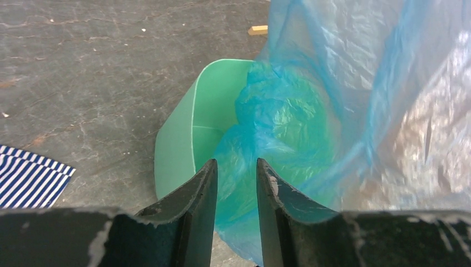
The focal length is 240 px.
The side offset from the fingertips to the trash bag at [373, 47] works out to 11.0 cm to the right.
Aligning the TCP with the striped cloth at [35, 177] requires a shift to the left.
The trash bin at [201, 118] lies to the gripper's left.
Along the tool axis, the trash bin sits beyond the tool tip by 26.2 cm.
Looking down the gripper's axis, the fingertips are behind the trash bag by 9.4 cm.
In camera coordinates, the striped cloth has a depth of 36.5 cm.
